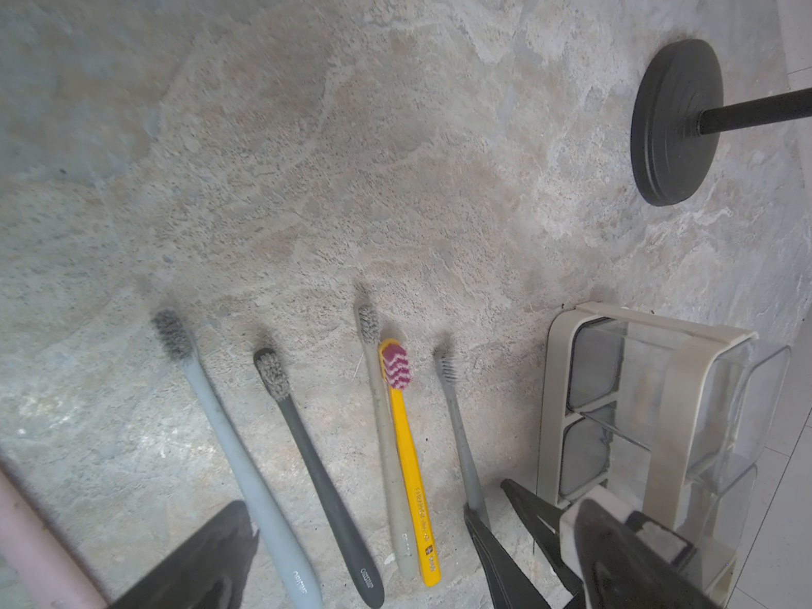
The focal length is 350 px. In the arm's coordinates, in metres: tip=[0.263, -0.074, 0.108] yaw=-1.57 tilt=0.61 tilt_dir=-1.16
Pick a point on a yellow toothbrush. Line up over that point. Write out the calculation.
Yellow toothbrush: pixel (396, 373)
Spot straight below the gripper: (313, 382)
Offset right in the image ≈ 0.038 m
Offset up in the image ≈ 0.002 m
Image right, in the arm's axes = (cos(yaw), sin(yaw)) = (cos(-1.57), sin(-1.57)) = (0.001, -1.000)
Image up, in the arm's axes = (-sin(yaw), cos(yaw)) = (1.000, 0.001)
Move = offset right · image right + offset up · image up = 0.038 · (0.001, -1.000) + 0.002 · (1.000, 0.001) = (0.002, -0.038) m
Target = tip + move = (0.263, -0.074) + (0.002, -0.038) = (0.265, -0.112) m
Length of the move = √(0.002² + (-0.038)²) = 0.038 m
Already lined up (within 0.02 m)? 0.038 ≥ 0.02, so no
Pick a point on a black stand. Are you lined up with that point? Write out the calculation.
Black stand: pixel (682, 116)
Spot straight below the gripper: (313, 382)
Offset right in the image ≈ 0.284 m
Offset up in the image ≈ 0.145 m
Image right, in the arm's axes = (cos(yaw), sin(yaw)) = (cos(-1.57), sin(-1.57)) = (0.001, -1.000)
Image up, in the arm's axes = (-sin(yaw), cos(yaw)) = (1.000, 0.001)
Move = offset right · image right + offset up · image up = 0.284 · (0.001, -1.000) + 0.145 · (1.000, 0.001) = (0.145, -0.284) m
Target = tip + move = (0.263, -0.074) + (0.145, -0.284) = (0.408, -0.358) m
Length of the move = √(0.145² + (-0.284)²) = 0.319 m
Lined up (within 0.02 m)? 0.319 ≥ 0.02, so no
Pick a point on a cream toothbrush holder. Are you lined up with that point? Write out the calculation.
Cream toothbrush holder: pixel (661, 390)
Spot straight below the gripper: (313, 382)
Offset right in the image ≈ 0.175 m
Offset up in the image ≈ -0.016 m
Image right, in the arm's axes = (cos(yaw), sin(yaw)) = (cos(-1.57), sin(-1.57)) = (0.001, -1.000)
Image up, in the arm's axes = (-sin(yaw), cos(yaw)) = (1.000, 0.001)
Move = offset right · image right + offset up · image up = 0.175 · (0.001, -1.000) + (-0.016) · (1.000, 0.001) = (-0.016, -0.175) m
Target = tip + move = (0.263, -0.074) + (-0.016, -0.175) = (0.247, -0.249) m
Length of the move = √((-0.016)² + (-0.175)²) = 0.176 m
Lined up (within 0.02 m)? 0.176 ≥ 0.02, so no
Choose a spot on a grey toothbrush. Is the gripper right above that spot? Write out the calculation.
Grey toothbrush: pixel (293, 566)
Spot straight below the gripper: (313, 382)
Offset right in the image ≈ -0.018 m
Offset up in the image ≈ -0.093 m
Image right, in the arm's axes = (cos(yaw), sin(yaw)) = (cos(-1.57), sin(-1.57)) = (0.001, -1.000)
Image up, in the arm's axes = (-sin(yaw), cos(yaw)) = (1.000, 0.001)
Move = offset right · image right + offset up · image up = -0.018 · (0.001, -1.000) + (-0.093) · (1.000, 0.001) = (-0.093, 0.018) m
Target = tip + move = (0.263, -0.074) + (-0.093, 0.018) = (0.170, -0.056) m
Length of the move = √((-0.093)² + 0.018²) = 0.095 m
Lined up (within 0.02 m)? 0.095 ≥ 0.02, so no
